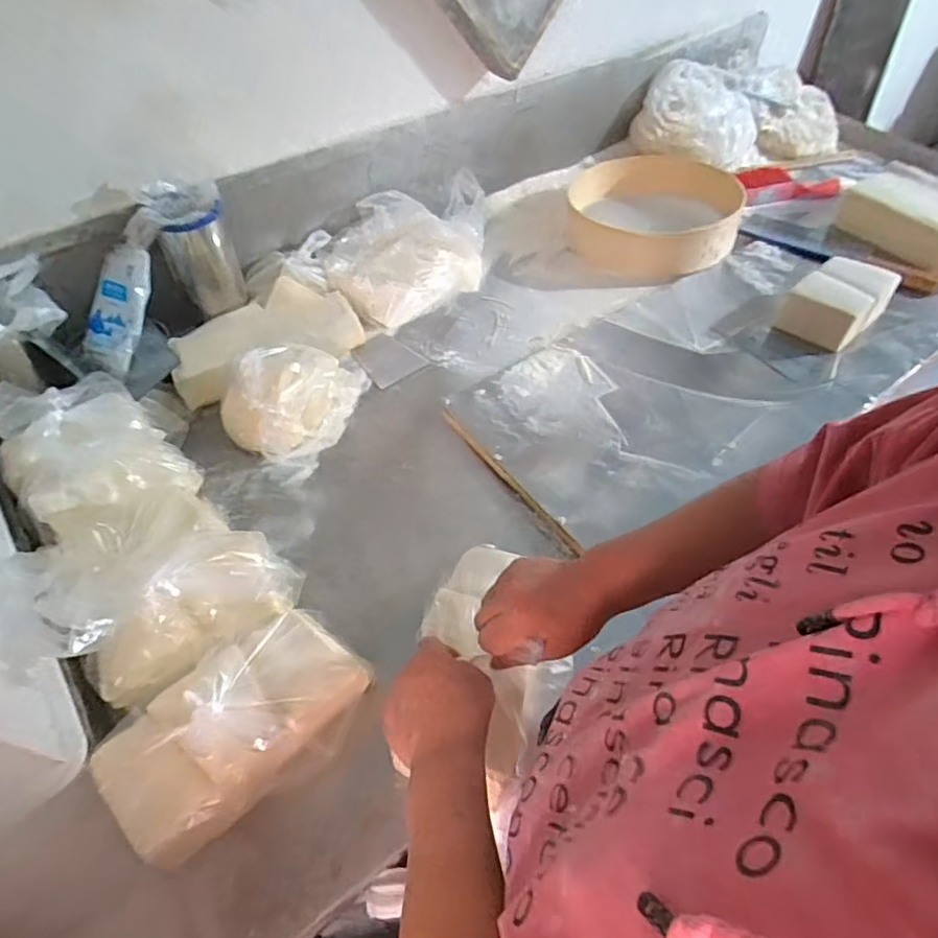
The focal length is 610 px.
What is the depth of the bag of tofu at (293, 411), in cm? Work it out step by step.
Opposite edges: (231, 375), (346, 428)
Actual size ≈ 16.9 cm
Size in pixels = √((346 - 231)² + (428 - 375)²) = 127 px
Depth = focal length × actual size / size in pixels = 610 × 16.9 / 127 = 81.2 cm
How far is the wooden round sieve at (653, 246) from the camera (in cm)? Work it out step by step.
Opposite edges: (566, 217), (742, 217)
Actual size ≈ 32.2 cm
Size in pixels = 742 - 566 = 176 px
Depth = focal length × actual size / size in pixels = 610 × 32.2 / 176 = 111.6 cm
